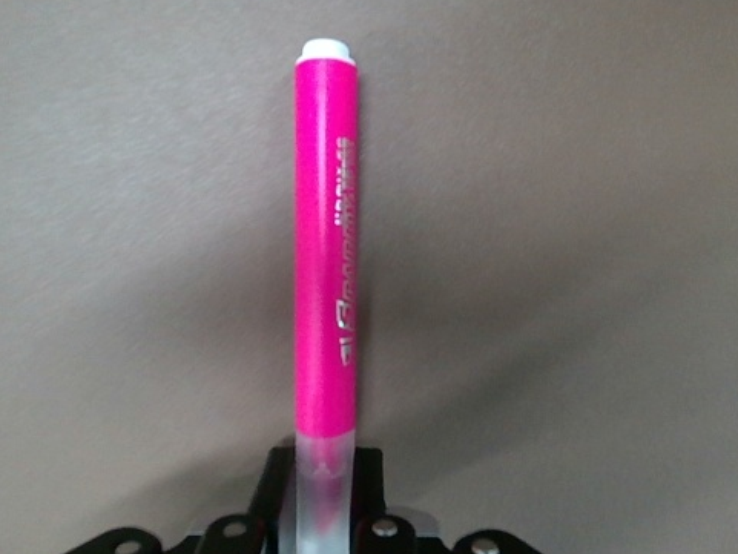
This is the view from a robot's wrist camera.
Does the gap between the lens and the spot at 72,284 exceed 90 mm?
yes
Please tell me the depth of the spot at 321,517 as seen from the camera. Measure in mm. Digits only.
149
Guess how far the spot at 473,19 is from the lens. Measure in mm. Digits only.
150
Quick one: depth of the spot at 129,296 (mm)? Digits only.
150
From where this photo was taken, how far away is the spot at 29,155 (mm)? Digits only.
142
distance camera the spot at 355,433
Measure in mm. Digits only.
151
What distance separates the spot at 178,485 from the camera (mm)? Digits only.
159
